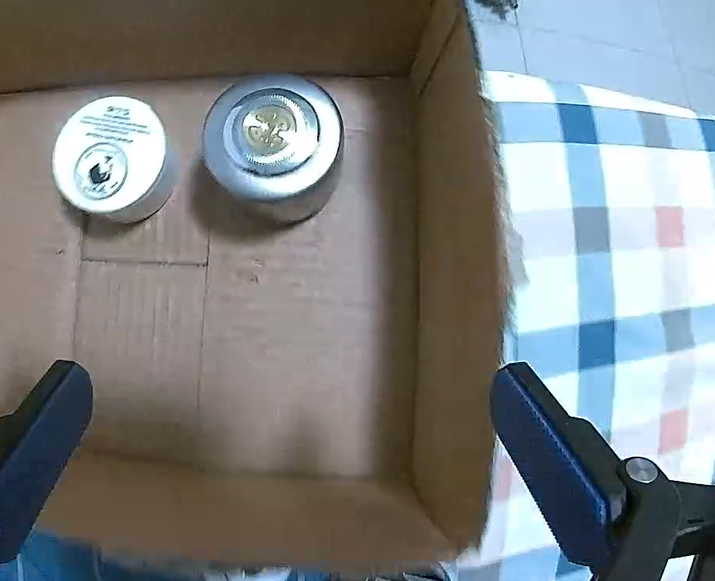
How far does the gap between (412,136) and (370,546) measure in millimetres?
221

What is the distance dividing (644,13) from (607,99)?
134.2cm

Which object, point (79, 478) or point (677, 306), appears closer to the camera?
point (79, 478)

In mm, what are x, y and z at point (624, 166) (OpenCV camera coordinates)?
(191, -79, 293)

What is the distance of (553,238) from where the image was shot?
285mm

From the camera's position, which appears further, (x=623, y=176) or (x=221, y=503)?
(x=623, y=176)

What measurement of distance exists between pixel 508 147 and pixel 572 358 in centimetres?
13.8

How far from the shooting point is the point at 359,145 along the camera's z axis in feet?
0.902

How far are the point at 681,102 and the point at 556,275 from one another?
131.7cm

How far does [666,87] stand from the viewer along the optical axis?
112.8cm

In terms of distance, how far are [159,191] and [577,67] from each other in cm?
123.1

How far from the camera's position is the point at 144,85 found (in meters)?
0.267

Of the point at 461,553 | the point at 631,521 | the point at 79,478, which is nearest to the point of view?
the point at 631,521

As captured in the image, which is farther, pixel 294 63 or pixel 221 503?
pixel 294 63

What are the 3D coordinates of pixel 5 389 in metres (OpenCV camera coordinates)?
(-0.221, 0.073, 0.245)

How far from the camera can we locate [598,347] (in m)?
0.283

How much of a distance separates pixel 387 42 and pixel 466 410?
0.642ft

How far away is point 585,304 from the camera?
0.931 ft

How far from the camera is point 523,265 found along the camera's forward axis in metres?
0.282

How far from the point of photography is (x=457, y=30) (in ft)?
0.610

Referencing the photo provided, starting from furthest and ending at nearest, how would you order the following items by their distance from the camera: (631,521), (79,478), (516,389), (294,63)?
(294,63) → (79,478) → (516,389) → (631,521)

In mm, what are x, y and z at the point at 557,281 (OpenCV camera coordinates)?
(125, -2, 283)

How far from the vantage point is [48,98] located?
0.850ft
